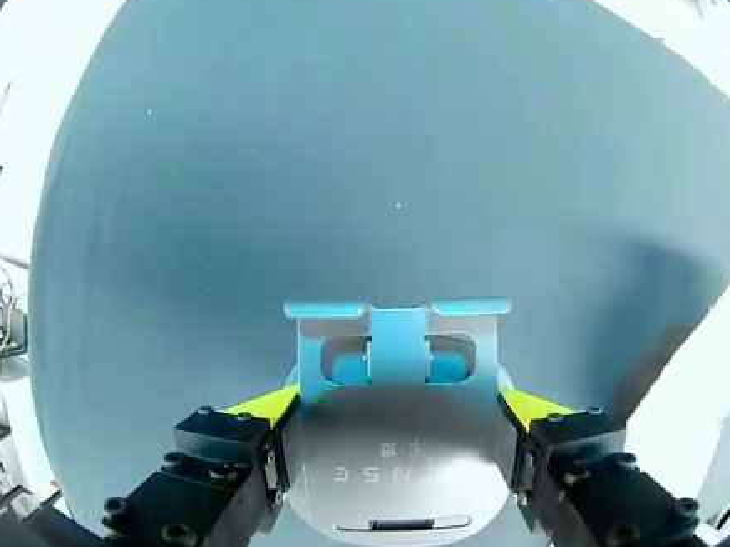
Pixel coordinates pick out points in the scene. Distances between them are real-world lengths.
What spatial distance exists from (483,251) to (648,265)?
0.561 feet

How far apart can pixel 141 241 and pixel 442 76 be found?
0.251 meters

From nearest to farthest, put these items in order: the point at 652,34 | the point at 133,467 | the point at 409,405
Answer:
the point at 409,405
the point at 133,467
the point at 652,34

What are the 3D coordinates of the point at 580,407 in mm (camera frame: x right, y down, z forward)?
(174, 114, 238)

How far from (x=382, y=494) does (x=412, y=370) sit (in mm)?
41

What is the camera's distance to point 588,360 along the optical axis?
0.238 meters

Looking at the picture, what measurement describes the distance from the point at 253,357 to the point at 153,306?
8.3cm

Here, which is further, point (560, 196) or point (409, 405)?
point (560, 196)

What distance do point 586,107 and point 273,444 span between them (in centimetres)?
32.2

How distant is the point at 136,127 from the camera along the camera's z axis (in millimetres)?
215

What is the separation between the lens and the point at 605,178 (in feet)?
0.778

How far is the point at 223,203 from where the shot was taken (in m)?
0.221

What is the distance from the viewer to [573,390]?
237mm

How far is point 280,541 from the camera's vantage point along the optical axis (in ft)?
0.740

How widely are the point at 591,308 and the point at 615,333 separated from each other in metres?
0.038

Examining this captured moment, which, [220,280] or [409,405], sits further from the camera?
[220,280]

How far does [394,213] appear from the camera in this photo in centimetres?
22.8

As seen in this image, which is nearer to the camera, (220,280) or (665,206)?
(220,280)

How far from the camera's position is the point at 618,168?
238 millimetres

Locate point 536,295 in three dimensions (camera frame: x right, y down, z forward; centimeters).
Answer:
(12.3, 1.7, 23.4)

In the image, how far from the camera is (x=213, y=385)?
0.222m

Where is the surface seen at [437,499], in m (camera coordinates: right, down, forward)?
(0.020, 0.070, 0.091)

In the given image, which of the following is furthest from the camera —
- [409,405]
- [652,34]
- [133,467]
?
[652,34]
